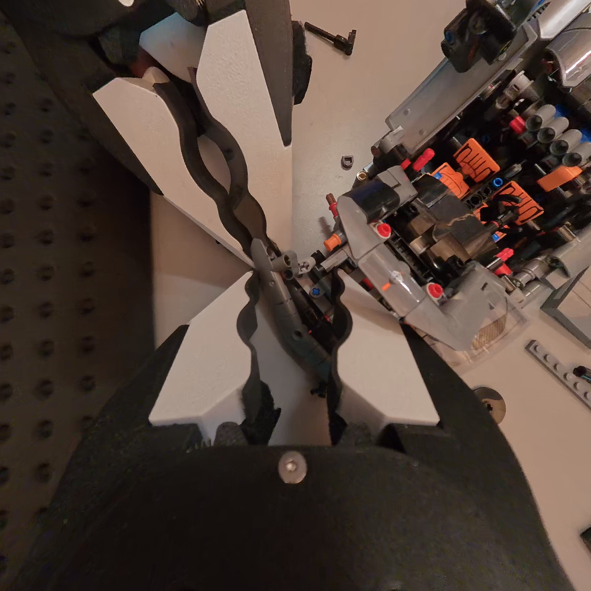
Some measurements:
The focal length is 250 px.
Query: Which is the more distant of pixel (9, 106) and pixel (513, 552)?
Result: pixel (9, 106)
Query: which of pixel (463, 27) and pixel (525, 216) does the camera see from farther away
Result: pixel (525, 216)
Query: Under 20 centimeters from the camera, pixel (533, 284)?
Result: yes
